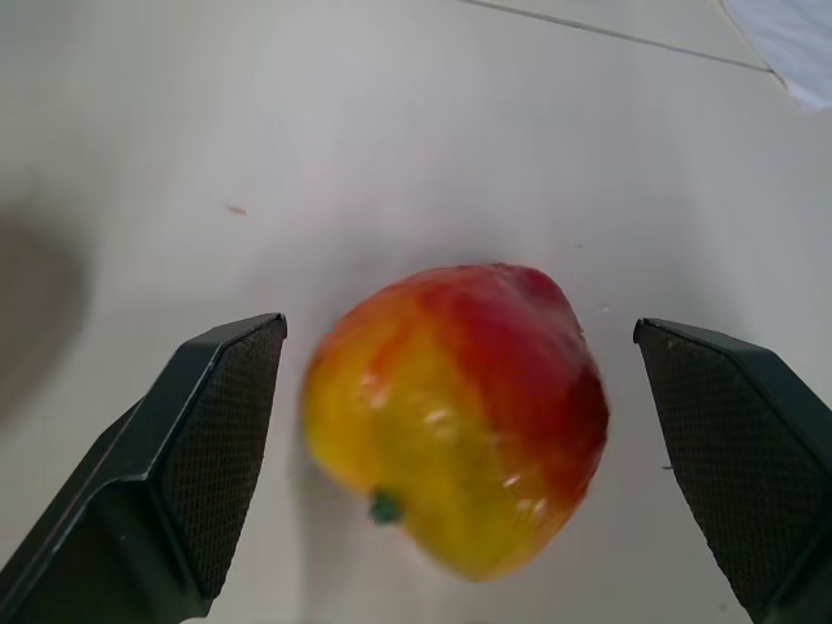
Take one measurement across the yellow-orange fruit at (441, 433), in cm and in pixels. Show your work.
Physical size ≈ 5.2 cm
Edge pixels: (371, 504), (569, 305)
Size in pixels = √((569 - 371)² + (504 - 305)²) = 281 px
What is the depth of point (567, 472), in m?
0.081
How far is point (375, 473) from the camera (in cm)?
8.2
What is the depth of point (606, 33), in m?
0.208
